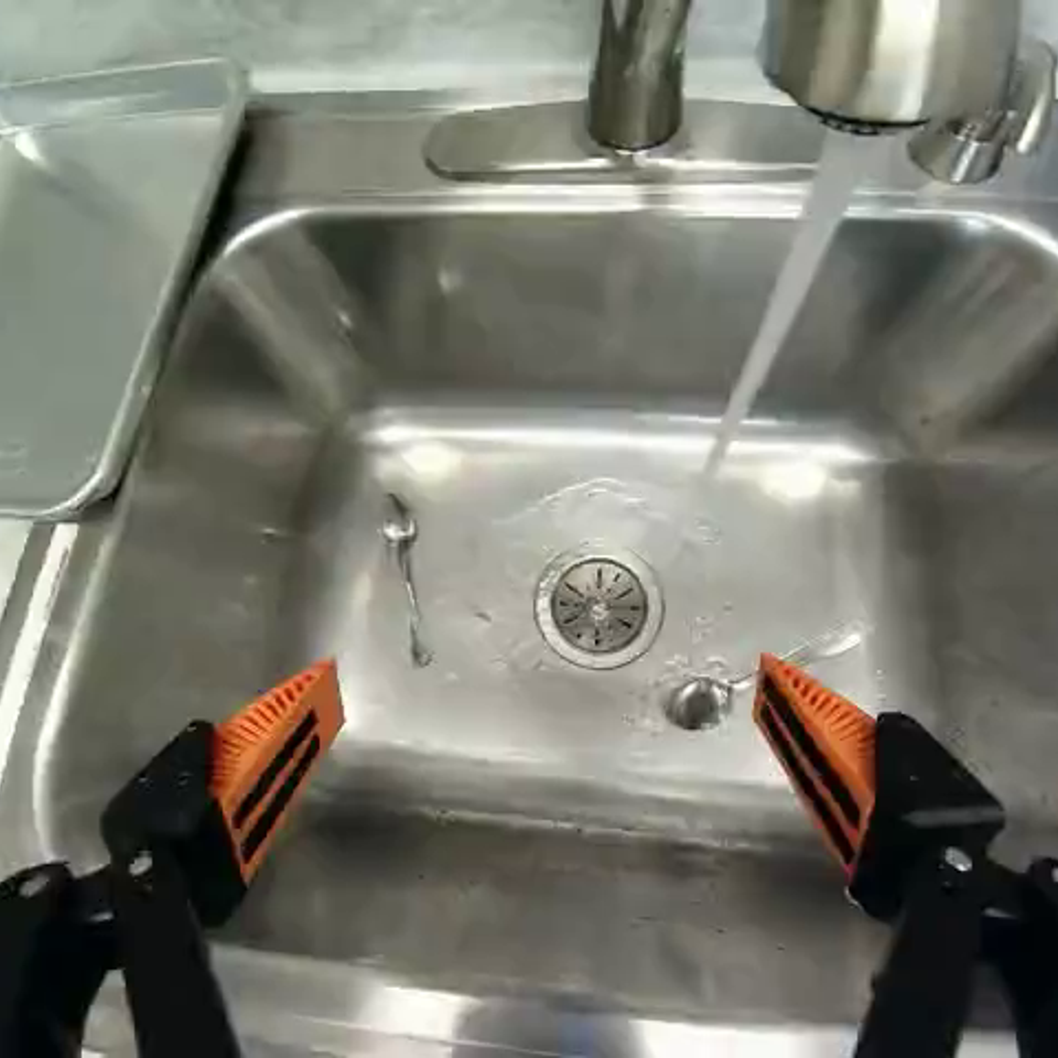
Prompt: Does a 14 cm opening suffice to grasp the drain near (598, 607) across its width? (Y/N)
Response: Y.

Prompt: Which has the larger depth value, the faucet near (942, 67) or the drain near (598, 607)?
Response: The drain.

